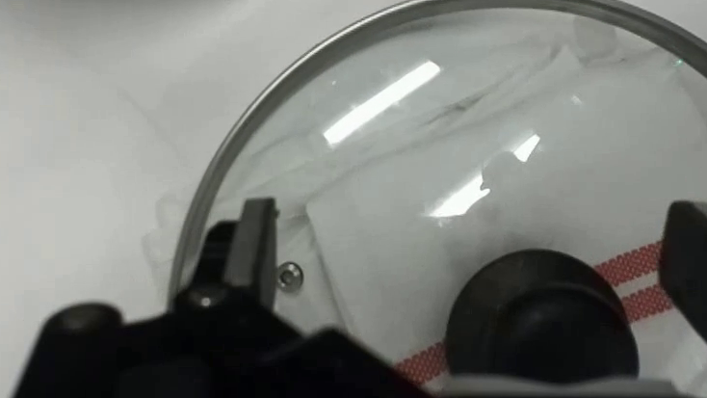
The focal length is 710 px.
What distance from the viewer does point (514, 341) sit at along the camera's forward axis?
0.218 m

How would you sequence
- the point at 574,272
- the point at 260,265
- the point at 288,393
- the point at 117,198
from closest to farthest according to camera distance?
1. the point at 288,393
2. the point at 260,265
3. the point at 574,272
4. the point at 117,198

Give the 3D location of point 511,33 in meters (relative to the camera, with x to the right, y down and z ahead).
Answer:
(0.066, -0.069, 0.290)

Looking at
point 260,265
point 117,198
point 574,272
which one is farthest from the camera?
point 117,198

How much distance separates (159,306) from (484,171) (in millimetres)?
141

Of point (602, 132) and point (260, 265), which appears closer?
point (260, 265)

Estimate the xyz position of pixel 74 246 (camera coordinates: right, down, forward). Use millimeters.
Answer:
(-112, 19, 283)

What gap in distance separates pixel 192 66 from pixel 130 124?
3.4cm

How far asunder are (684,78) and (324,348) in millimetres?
214

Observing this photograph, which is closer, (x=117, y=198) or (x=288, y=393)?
(x=288, y=393)

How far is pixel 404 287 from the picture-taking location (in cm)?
25.7

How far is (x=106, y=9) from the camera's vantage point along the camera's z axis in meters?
0.277

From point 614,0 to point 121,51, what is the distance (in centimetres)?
19.6

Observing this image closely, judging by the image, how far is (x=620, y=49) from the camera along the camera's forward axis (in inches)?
10.96

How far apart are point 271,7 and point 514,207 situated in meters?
0.126

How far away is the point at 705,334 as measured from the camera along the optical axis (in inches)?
5.82

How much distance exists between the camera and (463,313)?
9.44 inches

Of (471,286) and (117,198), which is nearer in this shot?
(471,286)

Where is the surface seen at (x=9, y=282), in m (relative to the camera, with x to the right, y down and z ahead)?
(-0.137, 0.033, 0.281)

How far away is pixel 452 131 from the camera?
0.257 meters

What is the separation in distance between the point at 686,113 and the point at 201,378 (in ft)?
0.693

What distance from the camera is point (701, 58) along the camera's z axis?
0.263 metres

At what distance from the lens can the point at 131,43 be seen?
0.279 metres
